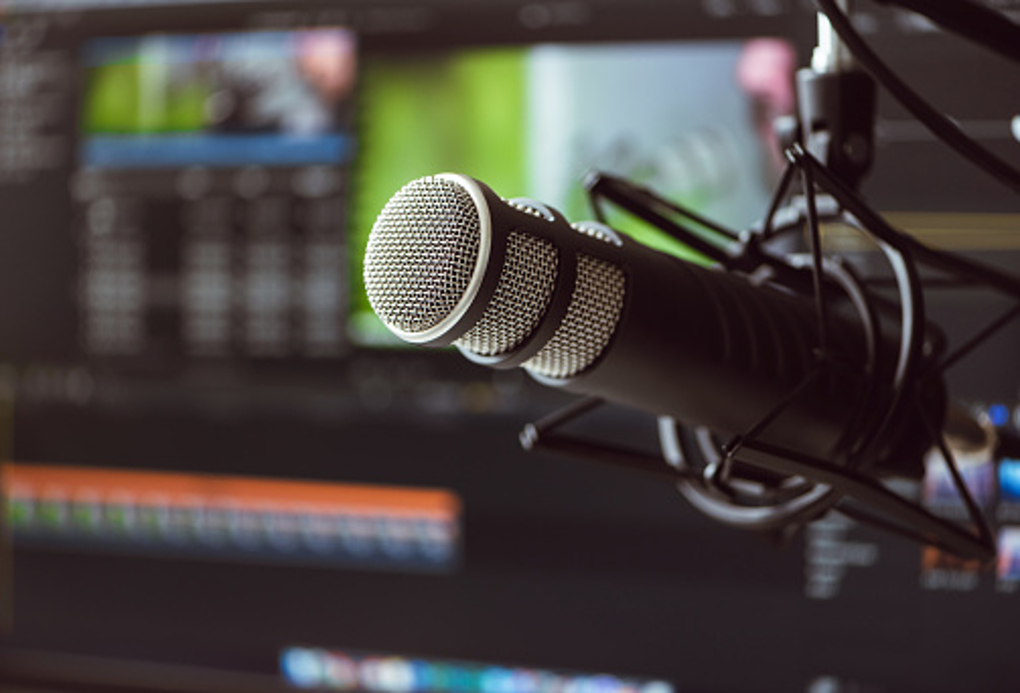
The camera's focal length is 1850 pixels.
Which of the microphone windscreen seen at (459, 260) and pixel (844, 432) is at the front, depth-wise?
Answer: the microphone windscreen seen at (459, 260)
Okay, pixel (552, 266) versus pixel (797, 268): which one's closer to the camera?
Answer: pixel (552, 266)
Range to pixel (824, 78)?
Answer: 0.620 m
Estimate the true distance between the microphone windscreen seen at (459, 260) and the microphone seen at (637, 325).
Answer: 0.073 m
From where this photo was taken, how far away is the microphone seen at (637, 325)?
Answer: 0.564 m
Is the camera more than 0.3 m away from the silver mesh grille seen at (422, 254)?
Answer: yep
